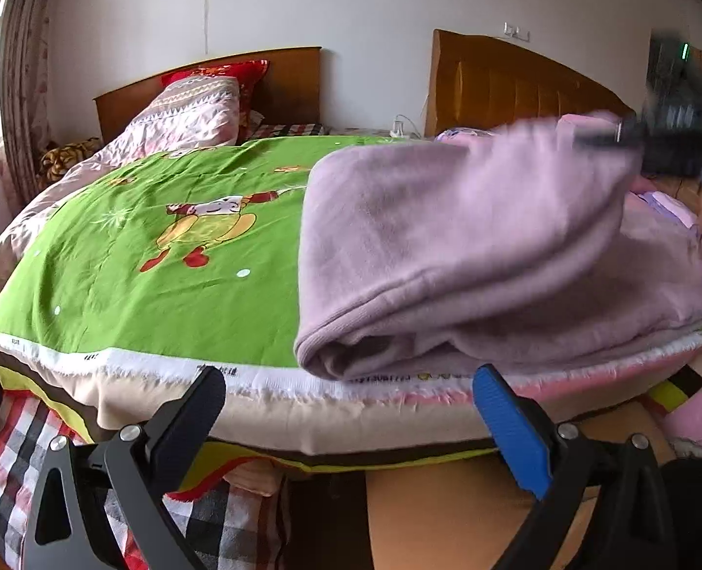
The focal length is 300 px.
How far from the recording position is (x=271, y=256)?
0.24m

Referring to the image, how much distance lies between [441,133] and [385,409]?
1604 millimetres

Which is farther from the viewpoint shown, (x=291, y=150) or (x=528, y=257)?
(x=291, y=150)

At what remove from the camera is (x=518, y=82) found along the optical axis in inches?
49.22

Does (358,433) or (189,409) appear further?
(358,433)

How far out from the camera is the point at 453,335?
0.451ft

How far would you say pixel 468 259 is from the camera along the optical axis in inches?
4.87

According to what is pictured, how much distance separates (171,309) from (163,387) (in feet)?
0.22

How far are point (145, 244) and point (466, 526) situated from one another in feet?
1.26

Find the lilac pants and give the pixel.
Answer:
(458, 237)

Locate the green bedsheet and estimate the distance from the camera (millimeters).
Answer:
[156,257], 233 millimeters

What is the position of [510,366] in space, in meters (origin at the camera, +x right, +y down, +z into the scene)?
(0.091, 0.046, 0.151)

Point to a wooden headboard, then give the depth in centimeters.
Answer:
(292, 76), 132.8 centimeters

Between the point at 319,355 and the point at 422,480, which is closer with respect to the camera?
the point at 319,355

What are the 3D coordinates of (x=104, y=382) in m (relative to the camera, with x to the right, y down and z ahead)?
(-0.153, 0.060, 0.133)

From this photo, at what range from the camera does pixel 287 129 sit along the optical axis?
54.77 inches

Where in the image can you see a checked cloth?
(10, 452)

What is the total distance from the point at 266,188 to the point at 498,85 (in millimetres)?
1648

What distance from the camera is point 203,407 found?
87mm

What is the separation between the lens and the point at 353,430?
0.14 meters

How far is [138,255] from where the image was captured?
234 millimetres

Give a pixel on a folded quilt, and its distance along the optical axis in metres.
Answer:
(191,114), 0.998 metres
